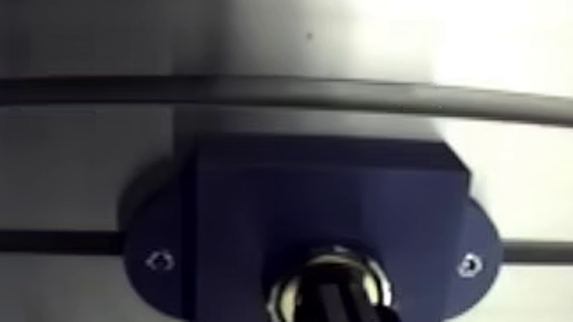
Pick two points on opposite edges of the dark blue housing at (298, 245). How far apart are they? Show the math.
Physical span ≈ 11.3 cm
Edge pixels: (127, 270), (489, 218)
Span in pixels = √((489 - 127)² + (270 - 218)²) = 366 px
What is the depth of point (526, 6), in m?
0.175
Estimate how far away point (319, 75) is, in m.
0.186
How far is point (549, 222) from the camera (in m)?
0.208
